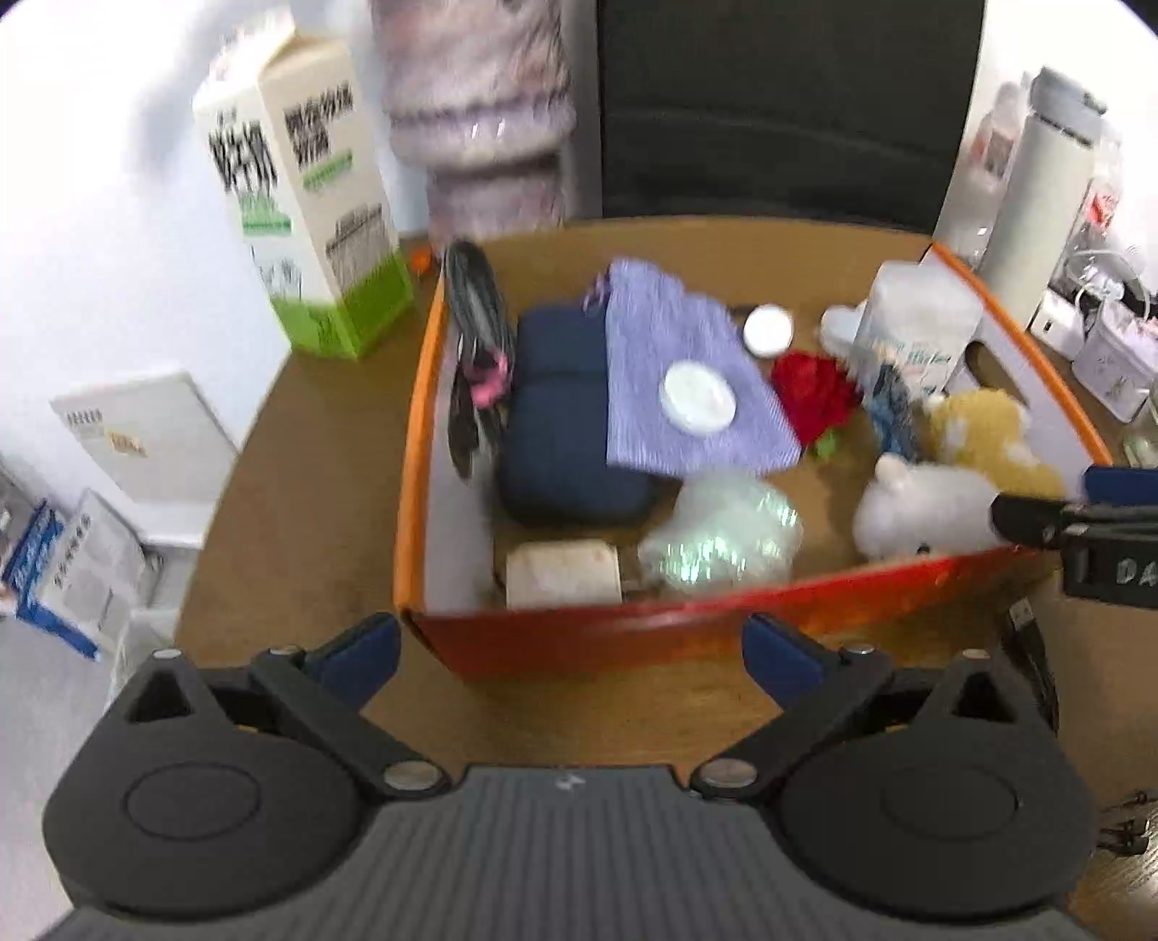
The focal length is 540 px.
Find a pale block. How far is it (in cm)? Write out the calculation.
Position in the image: (563, 573)
Edge pixels: (503, 577), (620, 570)
Size in the image = sqrt((620 - 503)**2 + (577 - 570)**2) = 117 px
Physical size ~ 4.3 cm
Distance from the camera = focal length * physical size / size in the image = 540 * 4.3 / 117 = 19.8 cm
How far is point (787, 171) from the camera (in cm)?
30.0
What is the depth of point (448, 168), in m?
0.299
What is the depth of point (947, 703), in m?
0.066
